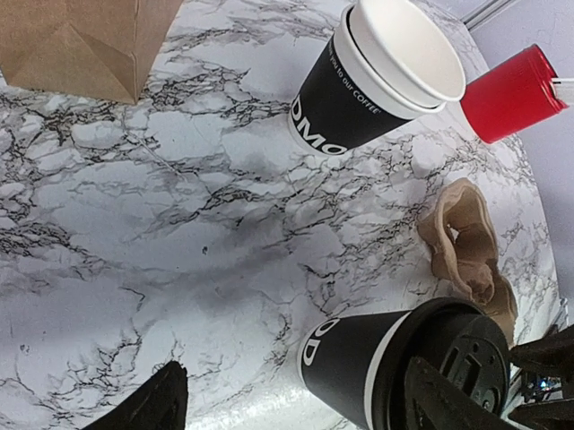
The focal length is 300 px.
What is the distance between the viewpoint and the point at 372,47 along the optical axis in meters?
0.136

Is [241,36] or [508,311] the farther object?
[508,311]

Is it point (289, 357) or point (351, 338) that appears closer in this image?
point (351, 338)

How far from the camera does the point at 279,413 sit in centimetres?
18.9

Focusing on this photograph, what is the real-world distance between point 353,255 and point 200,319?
0.131 metres

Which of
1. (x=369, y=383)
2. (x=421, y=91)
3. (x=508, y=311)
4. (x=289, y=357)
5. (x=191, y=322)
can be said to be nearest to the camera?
(x=369, y=383)

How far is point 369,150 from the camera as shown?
28.1 cm

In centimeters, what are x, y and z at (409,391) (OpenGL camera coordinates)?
(4.0, -5.9, -8.7)

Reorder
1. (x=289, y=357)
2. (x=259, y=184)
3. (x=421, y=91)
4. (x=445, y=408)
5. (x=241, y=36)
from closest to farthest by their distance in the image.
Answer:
1. (x=445, y=408)
2. (x=421, y=91)
3. (x=289, y=357)
4. (x=259, y=184)
5. (x=241, y=36)

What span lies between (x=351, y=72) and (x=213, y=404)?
8.88 inches

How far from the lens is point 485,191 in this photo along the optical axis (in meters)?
0.369

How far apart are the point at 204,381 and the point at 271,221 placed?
0.122 meters

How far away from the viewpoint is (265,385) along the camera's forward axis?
0.191m

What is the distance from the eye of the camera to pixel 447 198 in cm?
25.2

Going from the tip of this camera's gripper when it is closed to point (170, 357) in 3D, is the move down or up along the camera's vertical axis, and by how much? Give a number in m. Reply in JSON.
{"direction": "down", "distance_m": 0.034}

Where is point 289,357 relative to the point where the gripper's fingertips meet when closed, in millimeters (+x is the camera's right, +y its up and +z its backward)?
(-3, -45, -110)

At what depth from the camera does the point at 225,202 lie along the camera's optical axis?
0.688ft

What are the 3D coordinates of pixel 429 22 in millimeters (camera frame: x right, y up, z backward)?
(95, 137, -164)

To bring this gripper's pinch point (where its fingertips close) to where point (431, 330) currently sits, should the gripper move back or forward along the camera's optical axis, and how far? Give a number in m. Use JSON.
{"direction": "forward", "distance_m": 0.019}

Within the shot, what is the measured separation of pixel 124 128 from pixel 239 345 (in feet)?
0.567

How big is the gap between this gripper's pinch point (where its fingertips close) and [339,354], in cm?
6.0

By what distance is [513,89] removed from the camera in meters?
0.318

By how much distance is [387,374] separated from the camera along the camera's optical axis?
0.105m

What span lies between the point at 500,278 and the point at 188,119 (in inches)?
13.41

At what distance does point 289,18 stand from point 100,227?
0.281 metres

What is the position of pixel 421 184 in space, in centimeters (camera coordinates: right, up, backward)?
(13.8, 3.9, -30.4)

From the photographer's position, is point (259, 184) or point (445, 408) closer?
point (445, 408)
